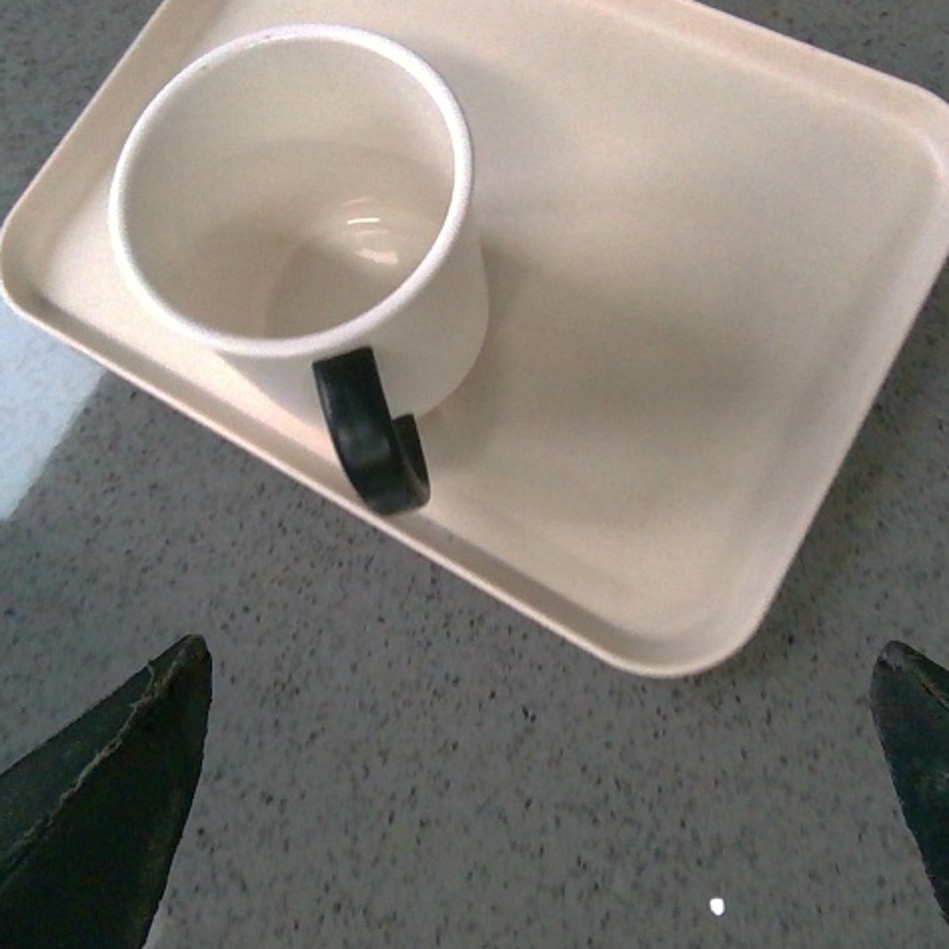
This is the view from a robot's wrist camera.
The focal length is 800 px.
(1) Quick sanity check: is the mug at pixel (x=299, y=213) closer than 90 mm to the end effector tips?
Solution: No.
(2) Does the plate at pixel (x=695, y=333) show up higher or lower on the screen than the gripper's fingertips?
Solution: The plate at pixel (x=695, y=333) is higher in the shot.
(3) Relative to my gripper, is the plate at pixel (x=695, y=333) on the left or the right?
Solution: Right!
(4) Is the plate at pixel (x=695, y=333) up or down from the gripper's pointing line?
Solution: The gripper should go down.
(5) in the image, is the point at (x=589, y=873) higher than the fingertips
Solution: No.
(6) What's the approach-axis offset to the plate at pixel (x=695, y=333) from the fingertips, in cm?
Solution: About 18.5 cm, forward only.
